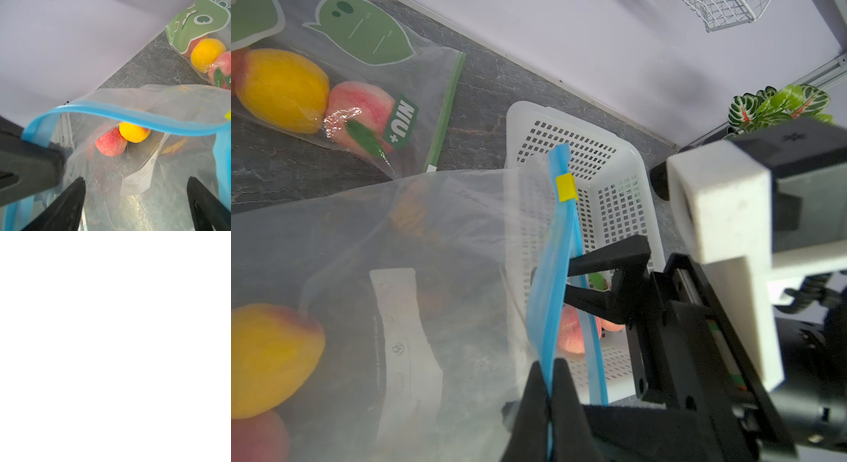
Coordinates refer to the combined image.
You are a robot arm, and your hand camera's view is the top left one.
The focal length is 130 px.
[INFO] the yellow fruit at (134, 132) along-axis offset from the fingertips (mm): 165
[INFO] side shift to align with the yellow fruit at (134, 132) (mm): left 3
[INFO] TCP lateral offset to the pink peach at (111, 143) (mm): left 56
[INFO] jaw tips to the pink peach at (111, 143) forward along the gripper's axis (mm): 174
